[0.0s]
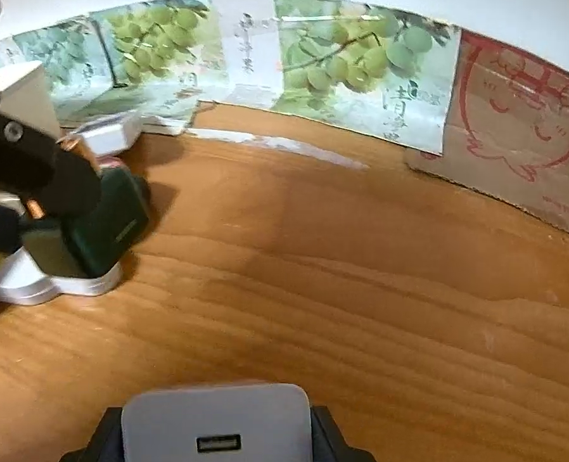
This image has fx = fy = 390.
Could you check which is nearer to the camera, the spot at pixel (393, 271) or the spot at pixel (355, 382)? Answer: spot at pixel (355, 382)
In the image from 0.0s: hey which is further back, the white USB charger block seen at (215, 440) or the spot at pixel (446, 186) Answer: spot at pixel (446, 186)
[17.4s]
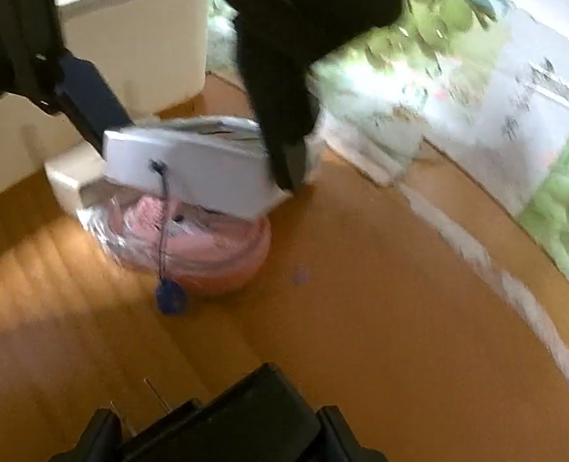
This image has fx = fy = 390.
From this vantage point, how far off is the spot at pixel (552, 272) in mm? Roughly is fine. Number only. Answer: 202
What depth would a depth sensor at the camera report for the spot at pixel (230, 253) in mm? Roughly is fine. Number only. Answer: 149
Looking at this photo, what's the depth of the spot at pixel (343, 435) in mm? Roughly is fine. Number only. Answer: 94
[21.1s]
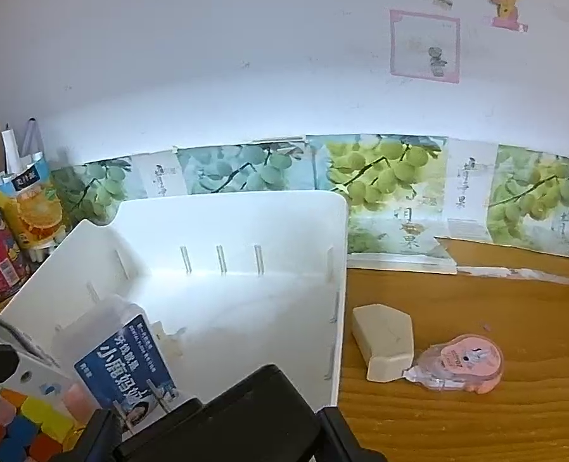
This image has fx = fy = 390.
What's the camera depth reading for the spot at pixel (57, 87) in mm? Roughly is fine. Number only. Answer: 423
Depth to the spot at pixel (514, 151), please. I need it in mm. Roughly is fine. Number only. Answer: 365
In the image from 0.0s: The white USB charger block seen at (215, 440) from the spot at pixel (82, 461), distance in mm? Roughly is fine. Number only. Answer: 35
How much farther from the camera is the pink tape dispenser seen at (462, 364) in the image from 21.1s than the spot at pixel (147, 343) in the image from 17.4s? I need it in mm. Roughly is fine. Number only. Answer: 118
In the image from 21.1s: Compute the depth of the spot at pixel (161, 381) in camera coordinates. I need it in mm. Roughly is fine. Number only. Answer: 242
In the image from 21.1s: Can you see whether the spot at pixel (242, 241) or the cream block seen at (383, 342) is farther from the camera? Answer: spot at pixel (242, 241)
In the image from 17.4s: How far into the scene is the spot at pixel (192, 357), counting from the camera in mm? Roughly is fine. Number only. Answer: 137
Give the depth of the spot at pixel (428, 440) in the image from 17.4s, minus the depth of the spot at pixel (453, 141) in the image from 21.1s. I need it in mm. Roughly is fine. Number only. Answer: -258
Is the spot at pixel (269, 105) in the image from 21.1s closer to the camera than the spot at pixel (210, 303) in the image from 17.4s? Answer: no
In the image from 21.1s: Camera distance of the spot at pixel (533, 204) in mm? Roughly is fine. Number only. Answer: 383
